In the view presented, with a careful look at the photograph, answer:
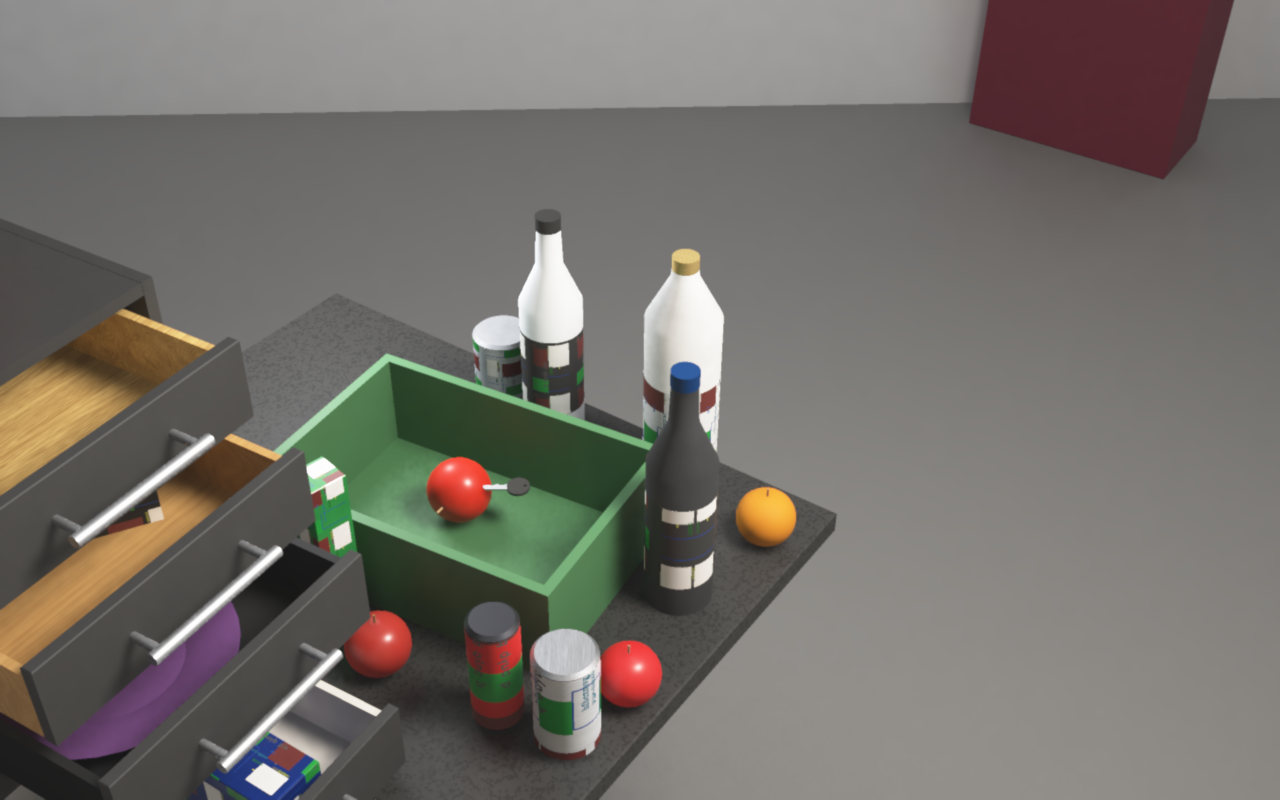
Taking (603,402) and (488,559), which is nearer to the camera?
(488,559)

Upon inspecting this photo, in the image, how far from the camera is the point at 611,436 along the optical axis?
162.4 centimetres

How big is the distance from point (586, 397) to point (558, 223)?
64.28 inches

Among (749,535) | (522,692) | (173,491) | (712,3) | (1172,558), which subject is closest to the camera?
(173,491)

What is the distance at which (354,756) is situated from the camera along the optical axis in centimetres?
130.5

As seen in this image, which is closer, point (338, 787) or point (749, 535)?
point (338, 787)

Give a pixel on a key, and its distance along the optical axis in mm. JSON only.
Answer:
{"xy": [512, 487], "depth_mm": 1643}

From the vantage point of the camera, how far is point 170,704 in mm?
1192

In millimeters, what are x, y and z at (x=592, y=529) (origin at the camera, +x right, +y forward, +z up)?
(-49, 1502, -134)

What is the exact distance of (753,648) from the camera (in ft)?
8.760

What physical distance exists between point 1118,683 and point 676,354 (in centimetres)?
142.2

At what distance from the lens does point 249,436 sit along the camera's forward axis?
5.935 feet

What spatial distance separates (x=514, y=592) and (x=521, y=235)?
2.471 meters

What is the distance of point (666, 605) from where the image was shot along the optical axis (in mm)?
1564

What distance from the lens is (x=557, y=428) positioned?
65.24 inches

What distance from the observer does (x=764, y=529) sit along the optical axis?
1.620m

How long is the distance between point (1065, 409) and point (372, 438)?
1.970 m

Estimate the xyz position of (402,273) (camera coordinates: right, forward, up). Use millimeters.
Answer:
(-601, 3676, 320)
